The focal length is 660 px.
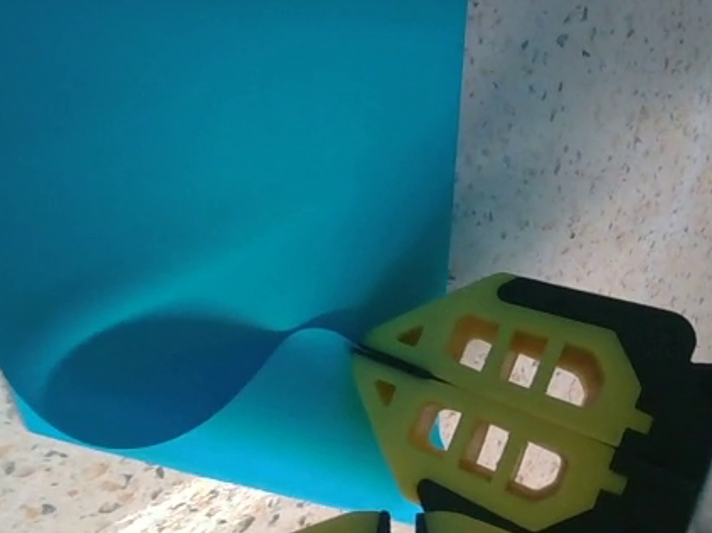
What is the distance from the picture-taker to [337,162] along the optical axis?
0.432 feet

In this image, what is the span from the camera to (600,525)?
10.6 cm

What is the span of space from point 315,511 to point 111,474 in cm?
6.1

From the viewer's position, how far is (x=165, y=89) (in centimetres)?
10.5

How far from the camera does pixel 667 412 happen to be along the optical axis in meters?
0.108

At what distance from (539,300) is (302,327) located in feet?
0.163

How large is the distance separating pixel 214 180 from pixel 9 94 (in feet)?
0.111

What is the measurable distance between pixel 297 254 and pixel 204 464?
44 mm

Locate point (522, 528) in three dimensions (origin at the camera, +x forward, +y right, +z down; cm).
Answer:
(11.3, 3.0, 4.7)

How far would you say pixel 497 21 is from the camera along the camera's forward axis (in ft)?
0.481

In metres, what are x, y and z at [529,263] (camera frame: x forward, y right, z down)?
(0.190, 0.051, -0.001)

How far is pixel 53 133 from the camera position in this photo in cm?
9.7

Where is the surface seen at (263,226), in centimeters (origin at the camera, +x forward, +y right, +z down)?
(12.6, -1.7, -0.7)

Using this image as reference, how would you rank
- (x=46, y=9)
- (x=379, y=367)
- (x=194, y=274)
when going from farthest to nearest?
(x=379, y=367) → (x=194, y=274) → (x=46, y=9)

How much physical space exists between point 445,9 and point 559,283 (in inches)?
4.02

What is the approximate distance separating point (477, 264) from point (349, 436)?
61 millimetres

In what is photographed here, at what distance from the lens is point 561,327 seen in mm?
123

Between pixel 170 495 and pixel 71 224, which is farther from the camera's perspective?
pixel 170 495

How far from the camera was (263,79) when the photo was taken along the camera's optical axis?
0.115m

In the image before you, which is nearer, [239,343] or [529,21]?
[239,343]

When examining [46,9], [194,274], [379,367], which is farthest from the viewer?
[379,367]

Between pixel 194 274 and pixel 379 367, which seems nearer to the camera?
pixel 194 274

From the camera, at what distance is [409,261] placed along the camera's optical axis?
6.07 inches
